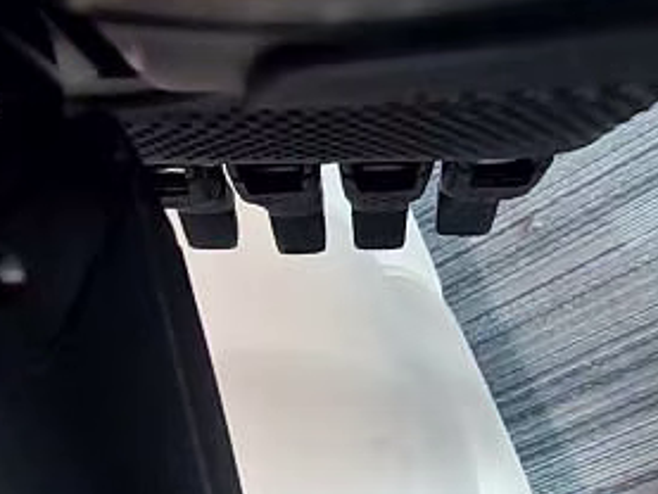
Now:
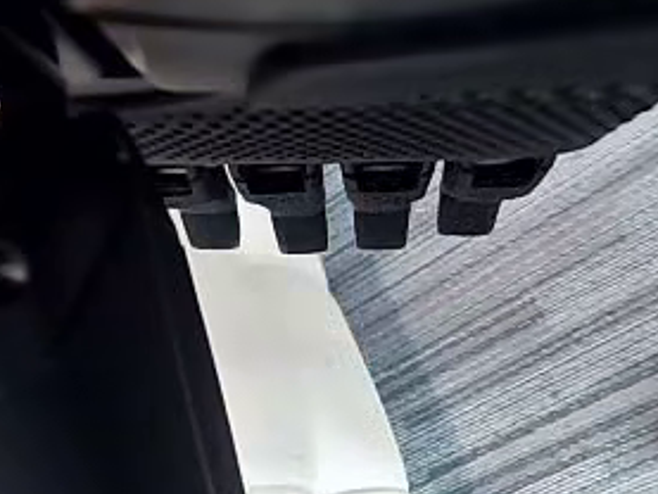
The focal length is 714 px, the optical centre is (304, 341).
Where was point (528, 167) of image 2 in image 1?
on the gripper
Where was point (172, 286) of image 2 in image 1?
on the gripper
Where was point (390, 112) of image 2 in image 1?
on the gripper
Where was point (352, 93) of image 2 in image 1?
on the gripper
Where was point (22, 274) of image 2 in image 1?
on the gripper
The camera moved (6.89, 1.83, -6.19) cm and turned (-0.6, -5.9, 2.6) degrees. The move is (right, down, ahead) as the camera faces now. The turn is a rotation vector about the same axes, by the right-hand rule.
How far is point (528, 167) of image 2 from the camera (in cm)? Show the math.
Same point in image 1: it moves with the camera, so can't triangulate
Depth ≈ 10.4 cm
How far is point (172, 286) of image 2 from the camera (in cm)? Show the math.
Same point in image 1: it moves with the camera, so can't triangulate
Depth ≈ 6.7 cm
